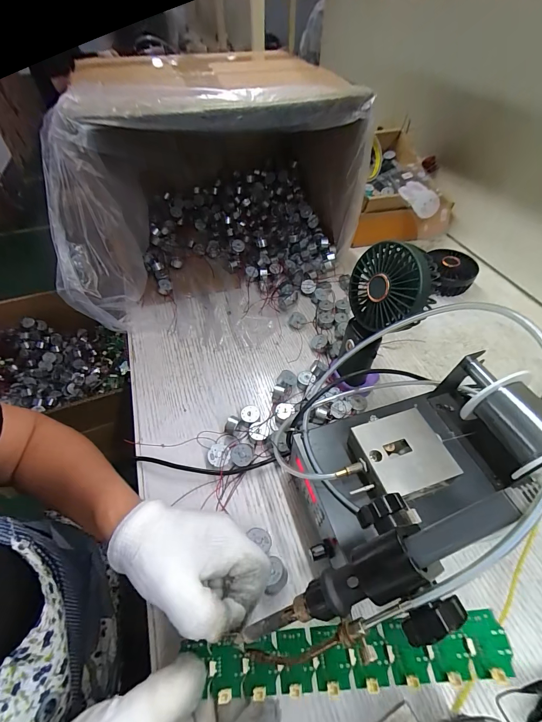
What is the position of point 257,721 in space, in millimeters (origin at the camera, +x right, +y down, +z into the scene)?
(-7, 198, 178)

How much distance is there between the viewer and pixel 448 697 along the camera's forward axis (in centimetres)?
23.6

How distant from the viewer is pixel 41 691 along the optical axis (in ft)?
0.673

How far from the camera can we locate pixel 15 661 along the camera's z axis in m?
0.196

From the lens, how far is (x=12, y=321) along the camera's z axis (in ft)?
2.150

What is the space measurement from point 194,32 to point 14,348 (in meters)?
1.020

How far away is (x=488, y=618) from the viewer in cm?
18.6

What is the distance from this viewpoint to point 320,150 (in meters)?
0.496

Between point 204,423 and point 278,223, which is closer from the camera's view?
point 204,423

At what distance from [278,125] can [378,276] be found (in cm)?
21.5

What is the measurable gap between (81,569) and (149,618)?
129mm

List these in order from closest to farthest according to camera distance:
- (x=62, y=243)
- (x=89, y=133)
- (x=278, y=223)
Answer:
(x=89, y=133) < (x=62, y=243) < (x=278, y=223)

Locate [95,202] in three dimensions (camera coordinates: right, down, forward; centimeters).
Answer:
(-20.0, -18.1, 36.9)

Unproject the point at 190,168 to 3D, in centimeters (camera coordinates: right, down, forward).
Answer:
(-14.4, -34.5, 57.9)

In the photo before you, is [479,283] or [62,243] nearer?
[62,243]

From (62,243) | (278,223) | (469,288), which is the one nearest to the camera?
(62,243)

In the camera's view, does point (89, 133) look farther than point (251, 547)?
Yes

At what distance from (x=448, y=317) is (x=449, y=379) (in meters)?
0.218

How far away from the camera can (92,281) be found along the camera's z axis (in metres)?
0.410

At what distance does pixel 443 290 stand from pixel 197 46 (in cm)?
104.2

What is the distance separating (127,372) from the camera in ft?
1.899

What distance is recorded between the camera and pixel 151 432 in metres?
0.374

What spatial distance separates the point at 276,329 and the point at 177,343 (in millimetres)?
143
